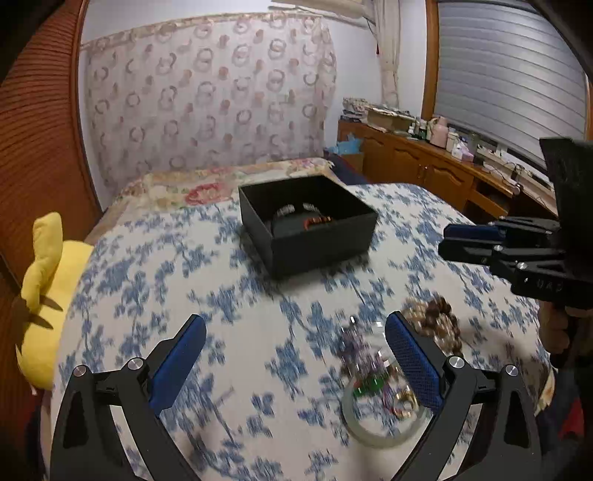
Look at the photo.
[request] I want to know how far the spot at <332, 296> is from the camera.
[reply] approx. 8.7 inches
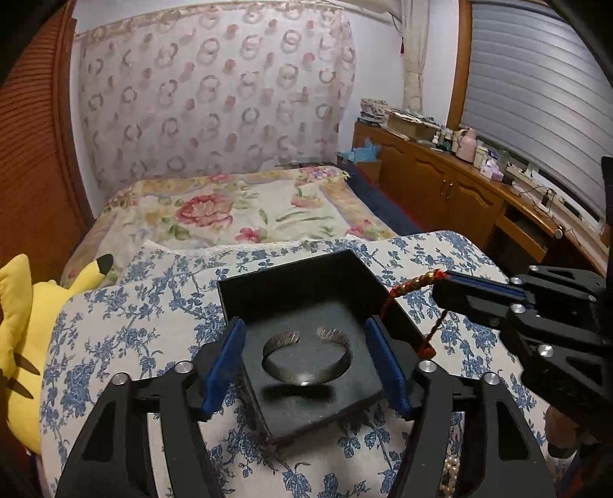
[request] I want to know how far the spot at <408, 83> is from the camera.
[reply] approx. 57.6 inches
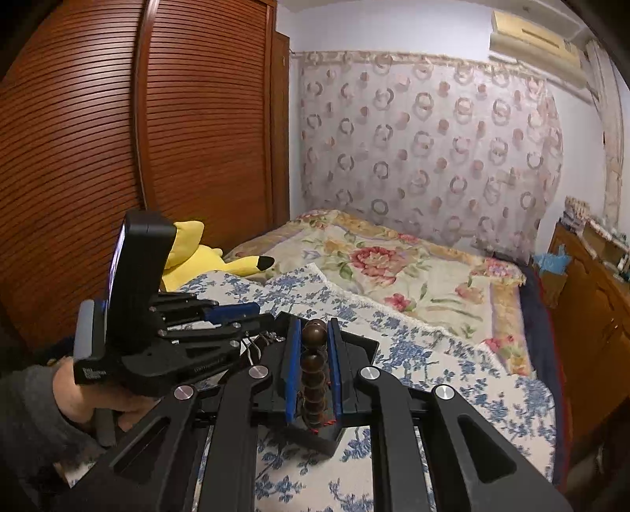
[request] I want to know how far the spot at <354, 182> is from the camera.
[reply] approx. 79.2 inches
